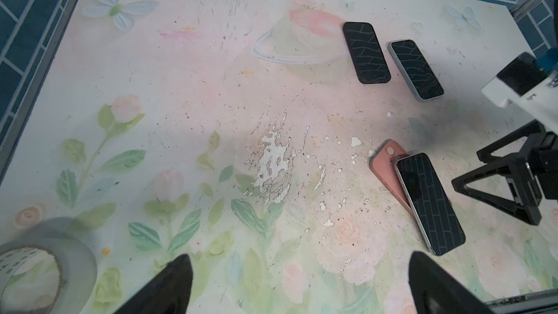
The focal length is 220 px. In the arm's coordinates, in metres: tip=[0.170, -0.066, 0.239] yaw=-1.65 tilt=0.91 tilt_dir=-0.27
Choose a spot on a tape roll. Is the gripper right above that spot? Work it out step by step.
Tape roll: pixel (73, 257)
Spot straight below the gripper: (256, 249)
Error right in the picture ≈ -0.193 m
Error up in the picture ≈ -0.003 m
Picture right, in the arm's axes = (cos(yaw), sin(yaw)) = (cos(-1.65), sin(-1.65)) = (-0.079, -0.997)
Picture up, in the arm's axes = (-sin(yaw), cos(yaw)) = (0.997, -0.079)
Move = error right · picture right + error up · picture up = -0.193 · (-0.079, -0.997) + (-0.003) · (0.997, -0.079) = (0.012, 0.193) m
Goal = tip + move = (0.170, -0.066) + (0.012, 0.193) = (0.182, 0.127) m
Length of the move = √(0.012² + 0.193²) = 0.193 m
Lined up (within 0.02 m)? 0.193 ≥ 0.02, so no
